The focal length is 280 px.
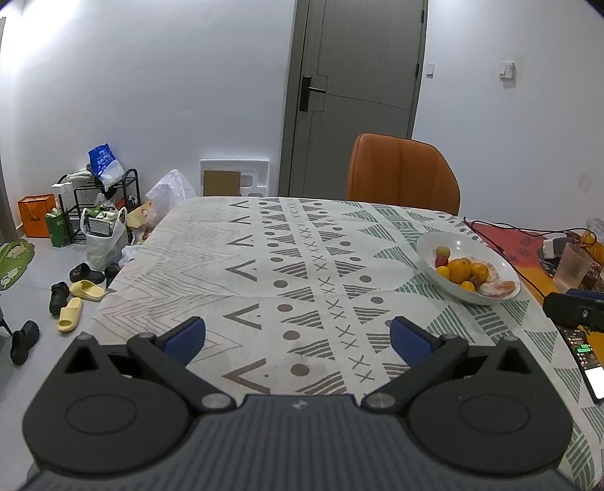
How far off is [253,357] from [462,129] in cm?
152.5

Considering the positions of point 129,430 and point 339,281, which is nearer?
point 129,430

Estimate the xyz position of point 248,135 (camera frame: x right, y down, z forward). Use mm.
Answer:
(-321, -738, 1655)

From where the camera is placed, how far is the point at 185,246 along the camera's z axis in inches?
16.86

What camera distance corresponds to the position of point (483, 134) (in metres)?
1.058

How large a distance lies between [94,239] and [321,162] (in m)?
1.537

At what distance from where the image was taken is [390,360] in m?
0.273

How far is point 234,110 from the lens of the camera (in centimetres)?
156.2

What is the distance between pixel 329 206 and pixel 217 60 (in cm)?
142.7

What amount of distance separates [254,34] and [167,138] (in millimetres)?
862

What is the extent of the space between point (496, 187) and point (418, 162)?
18.80 inches

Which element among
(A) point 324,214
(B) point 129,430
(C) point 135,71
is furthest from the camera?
(C) point 135,71

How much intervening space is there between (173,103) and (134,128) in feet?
1.063

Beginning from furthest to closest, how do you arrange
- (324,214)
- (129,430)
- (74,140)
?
(74,140), (324,214), (129,430)

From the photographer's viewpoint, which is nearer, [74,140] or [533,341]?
[533,341]

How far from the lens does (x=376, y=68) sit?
4.894 feet

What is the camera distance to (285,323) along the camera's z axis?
0.310 m

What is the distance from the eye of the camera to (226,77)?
4.741 ft

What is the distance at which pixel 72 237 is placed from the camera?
162.4 cm

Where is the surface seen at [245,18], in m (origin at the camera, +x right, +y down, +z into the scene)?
(-0.325, -1.424, 1.251)

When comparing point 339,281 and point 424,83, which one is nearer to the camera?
point 339,281

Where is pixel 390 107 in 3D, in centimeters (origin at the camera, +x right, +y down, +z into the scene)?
(61.2, -96.6, 163.7)

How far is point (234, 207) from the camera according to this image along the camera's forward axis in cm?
58.1
